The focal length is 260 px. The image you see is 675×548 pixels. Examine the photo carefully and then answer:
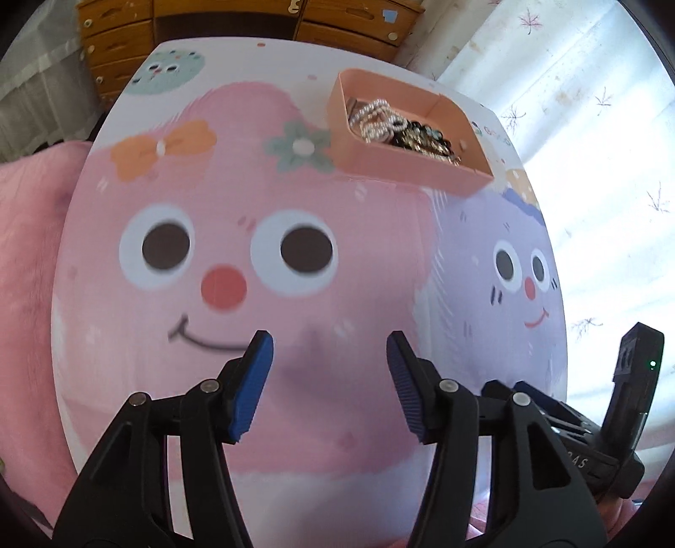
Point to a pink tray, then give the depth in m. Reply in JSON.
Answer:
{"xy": [359, 148], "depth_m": 0.202}

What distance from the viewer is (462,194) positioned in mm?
276

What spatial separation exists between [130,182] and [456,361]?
348 mm

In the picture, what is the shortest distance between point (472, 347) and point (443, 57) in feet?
2.14

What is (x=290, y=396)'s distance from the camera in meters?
0.17

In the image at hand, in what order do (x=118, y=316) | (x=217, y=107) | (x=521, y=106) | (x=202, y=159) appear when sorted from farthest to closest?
(x=521, y=106)
(x=217, y=107)
(x=202, y=159)
(x=118, y=316)

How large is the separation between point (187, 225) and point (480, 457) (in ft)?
1.25

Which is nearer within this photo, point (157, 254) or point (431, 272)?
point (157, 254)

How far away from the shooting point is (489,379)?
0.737 ft

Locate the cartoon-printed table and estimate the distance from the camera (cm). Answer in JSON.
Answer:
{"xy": [295, 422], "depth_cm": 16.5}

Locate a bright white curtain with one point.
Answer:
[591, 127]

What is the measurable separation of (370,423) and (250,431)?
94 millimetres

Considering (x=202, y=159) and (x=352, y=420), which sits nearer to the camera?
(x=352, y=420)

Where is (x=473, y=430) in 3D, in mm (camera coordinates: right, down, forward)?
(39, 45, 52)

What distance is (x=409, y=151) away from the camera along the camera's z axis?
0.21 meters

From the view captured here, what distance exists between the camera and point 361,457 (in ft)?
0.55

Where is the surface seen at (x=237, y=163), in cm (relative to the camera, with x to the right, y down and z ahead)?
(-8.3, -9.1, 20.8)

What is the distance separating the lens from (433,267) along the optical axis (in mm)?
237

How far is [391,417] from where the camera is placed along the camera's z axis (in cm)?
18.5

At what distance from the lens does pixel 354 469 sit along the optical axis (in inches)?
6.46
